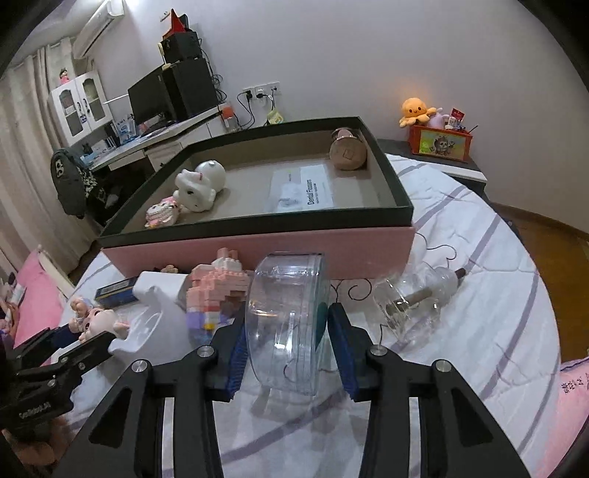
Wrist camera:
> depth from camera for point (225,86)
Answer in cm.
Maybe 113.9 cm.
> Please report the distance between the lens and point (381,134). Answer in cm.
Around 110.6 cm.
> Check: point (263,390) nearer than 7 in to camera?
yes
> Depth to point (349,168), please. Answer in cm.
Approximately 26.0 cm.
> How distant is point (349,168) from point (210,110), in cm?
Roughly 123.2 cm.
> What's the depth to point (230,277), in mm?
Estimated at 125 mm.
